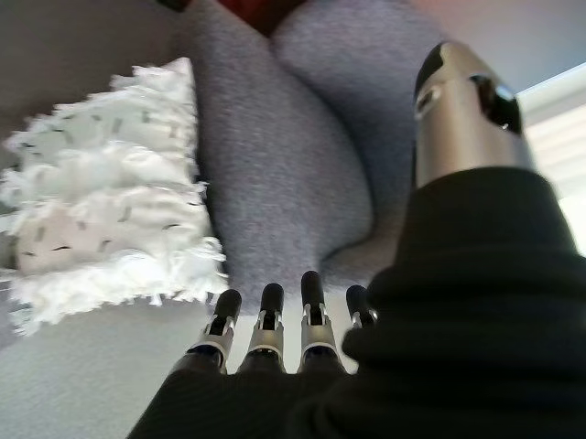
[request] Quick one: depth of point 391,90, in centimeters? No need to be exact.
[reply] 79 cm
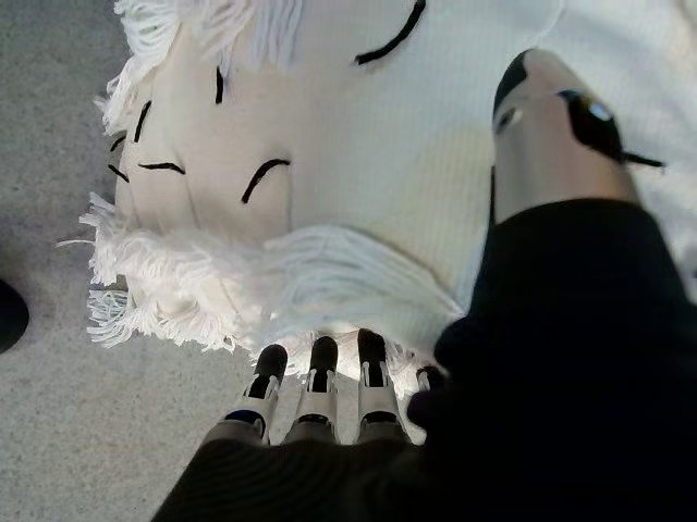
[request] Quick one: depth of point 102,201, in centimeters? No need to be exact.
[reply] 28 cm
